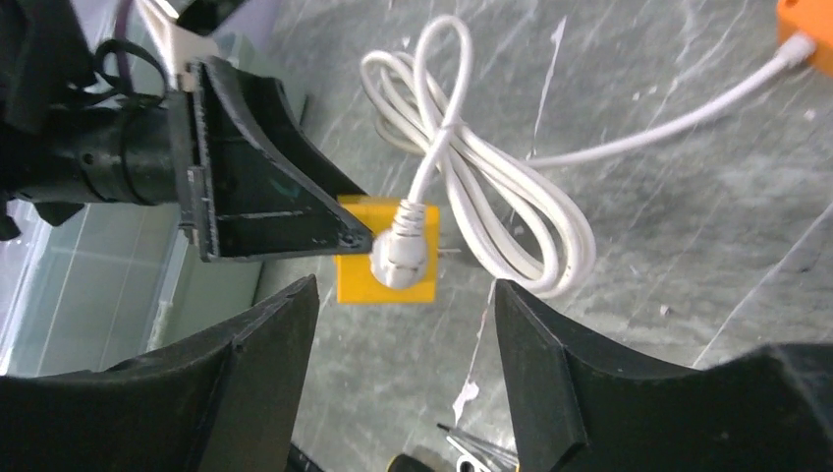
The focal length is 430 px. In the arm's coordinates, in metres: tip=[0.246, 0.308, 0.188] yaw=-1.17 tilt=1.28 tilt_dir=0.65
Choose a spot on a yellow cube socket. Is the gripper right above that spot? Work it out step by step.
Yellow cube socket: pixel (360, 289)
Going straight down, the gripper lands at: (588, 328)
Gap right in the picture ≈ -0.086 m
Gap up in the picture ≈ 0.018 m
Picture right, in the arm's axes = (cos(yaw), sin(yaw)) = (cos(-1.17), sin(-1.17)) = (0.390, -0.921)
Picture up, in the arm's axes = (-sin(yaw), cos(yaw)) = (0.921, 0.390)
Move = gap right · picture right + gap up · picture up = -0.086 · (0.390, -0.921) + 0.018 · (0.921, 0.390) = (-0.017, 0.086) m
Goal = tip + move = (0.246, 0.308) + (-0.017, 0.086) = (0.229, 0.394) m
Distance to move = √((-0.017)² + 0.086²) = 0.088 m
Lined up (within 0.02 m)? 0.088 ≥ 0.02, so no
